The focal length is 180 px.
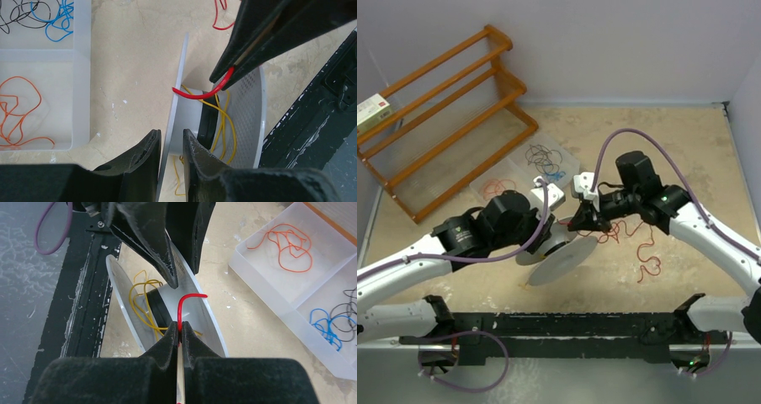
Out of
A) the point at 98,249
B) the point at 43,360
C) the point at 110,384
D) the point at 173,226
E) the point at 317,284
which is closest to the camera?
the point at 110,384

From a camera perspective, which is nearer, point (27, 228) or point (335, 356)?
point (335, 356)

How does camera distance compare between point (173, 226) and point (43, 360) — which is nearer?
point (173, 226)

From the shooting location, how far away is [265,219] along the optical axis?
0.405m

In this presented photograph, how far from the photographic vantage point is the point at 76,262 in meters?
0.374

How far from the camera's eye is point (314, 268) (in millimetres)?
366

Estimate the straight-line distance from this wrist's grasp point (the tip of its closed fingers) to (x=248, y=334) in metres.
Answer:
0.229

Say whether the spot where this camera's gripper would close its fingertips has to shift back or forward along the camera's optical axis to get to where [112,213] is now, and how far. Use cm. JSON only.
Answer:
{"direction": "back", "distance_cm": 3.9}

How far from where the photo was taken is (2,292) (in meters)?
0.357

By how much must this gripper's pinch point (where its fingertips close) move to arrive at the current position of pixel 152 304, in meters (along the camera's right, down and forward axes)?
(-0.032, -0.017, 0.060)

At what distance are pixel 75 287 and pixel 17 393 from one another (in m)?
0.205

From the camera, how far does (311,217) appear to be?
0.353 m

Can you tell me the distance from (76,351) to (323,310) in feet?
1.511

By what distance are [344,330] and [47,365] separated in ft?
1.765

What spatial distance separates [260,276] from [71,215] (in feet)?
1.371

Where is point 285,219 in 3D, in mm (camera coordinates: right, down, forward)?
(219, -183, 383)

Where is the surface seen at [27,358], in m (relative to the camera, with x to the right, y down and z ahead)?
(-0.278, 0.094, 0.324)

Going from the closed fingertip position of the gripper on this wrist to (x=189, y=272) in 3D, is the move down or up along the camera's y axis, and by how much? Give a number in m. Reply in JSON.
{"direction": "up", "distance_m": 0.044}

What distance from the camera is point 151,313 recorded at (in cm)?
20.5

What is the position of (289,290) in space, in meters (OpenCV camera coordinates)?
(0.210, -0.030, 0.356)

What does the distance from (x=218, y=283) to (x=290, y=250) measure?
0.554ft

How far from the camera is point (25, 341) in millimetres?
332

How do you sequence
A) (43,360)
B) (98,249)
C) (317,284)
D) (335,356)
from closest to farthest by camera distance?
(335,356)
(43,360)
(317,284)
(98,249)

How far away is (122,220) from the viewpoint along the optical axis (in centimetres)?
13.1

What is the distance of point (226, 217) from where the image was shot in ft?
1.332

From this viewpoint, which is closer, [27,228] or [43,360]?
[43,360]

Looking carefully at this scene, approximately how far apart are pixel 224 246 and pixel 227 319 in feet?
0.511
